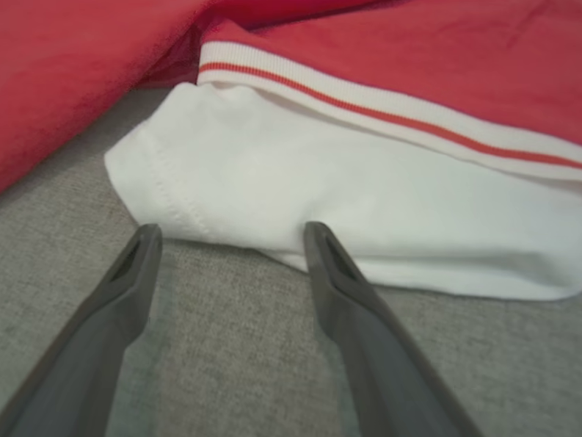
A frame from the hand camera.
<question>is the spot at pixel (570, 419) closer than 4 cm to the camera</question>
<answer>no</answer>
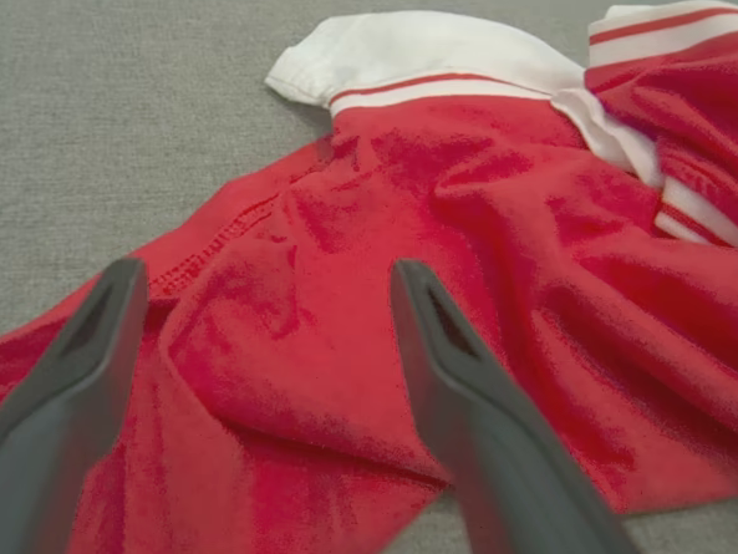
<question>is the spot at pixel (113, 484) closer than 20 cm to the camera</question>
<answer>yes</answer>
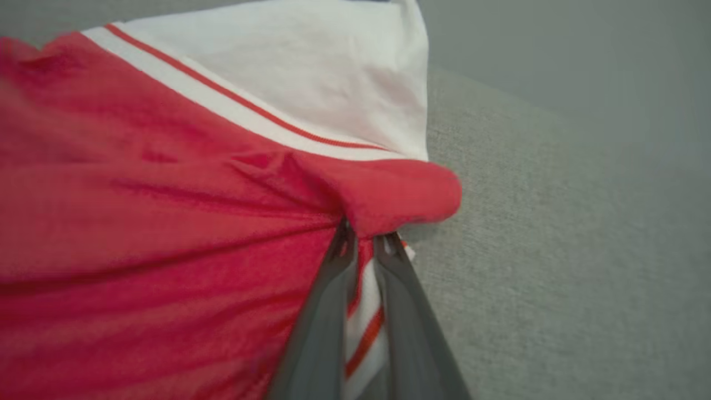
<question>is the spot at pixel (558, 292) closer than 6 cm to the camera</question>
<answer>no</answer>
